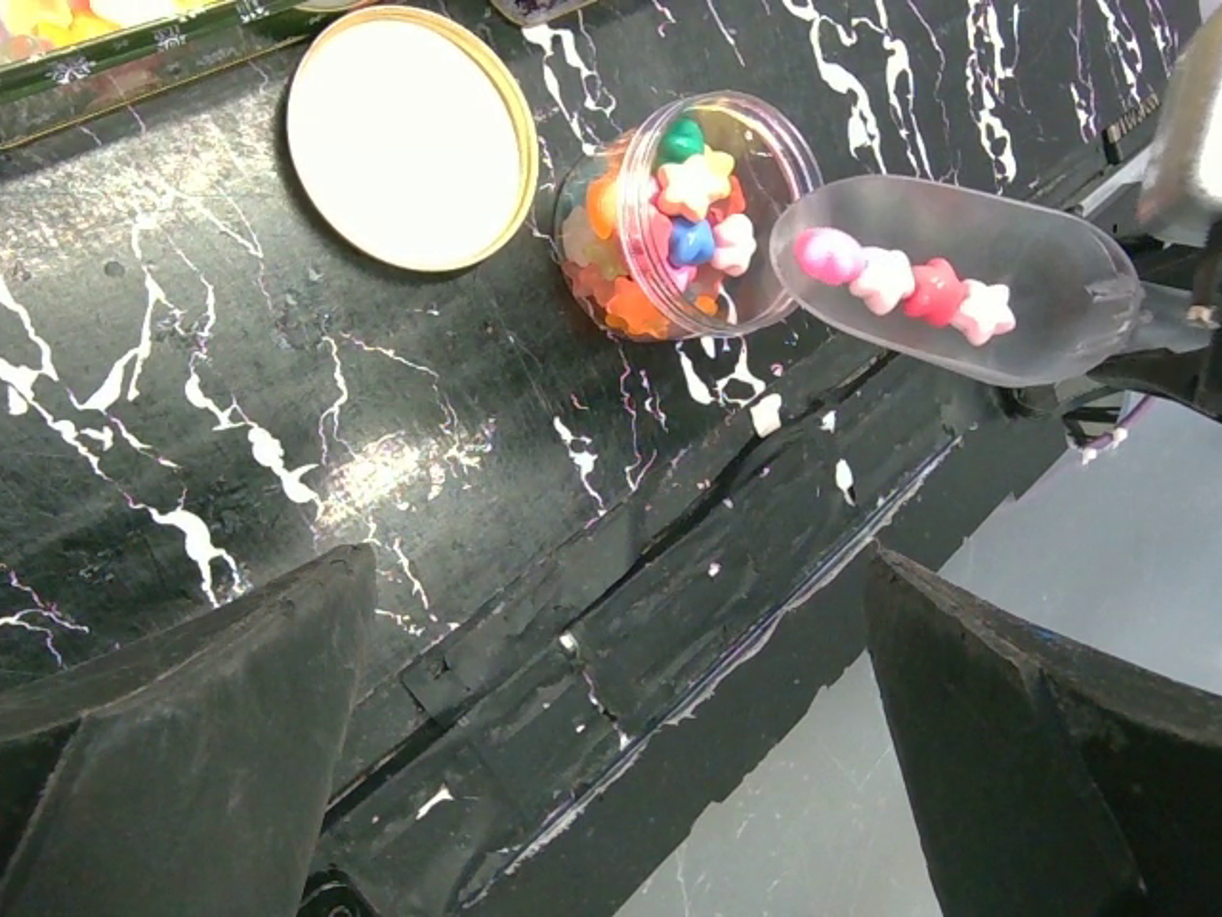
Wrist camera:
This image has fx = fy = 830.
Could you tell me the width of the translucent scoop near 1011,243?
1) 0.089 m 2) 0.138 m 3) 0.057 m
3
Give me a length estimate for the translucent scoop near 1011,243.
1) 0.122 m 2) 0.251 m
1
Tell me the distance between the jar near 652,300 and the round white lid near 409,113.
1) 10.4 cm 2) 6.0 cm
1
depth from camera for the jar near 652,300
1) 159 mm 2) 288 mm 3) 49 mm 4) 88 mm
2
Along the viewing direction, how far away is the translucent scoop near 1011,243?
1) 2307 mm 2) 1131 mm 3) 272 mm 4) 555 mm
3
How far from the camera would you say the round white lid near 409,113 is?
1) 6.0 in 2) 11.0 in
2
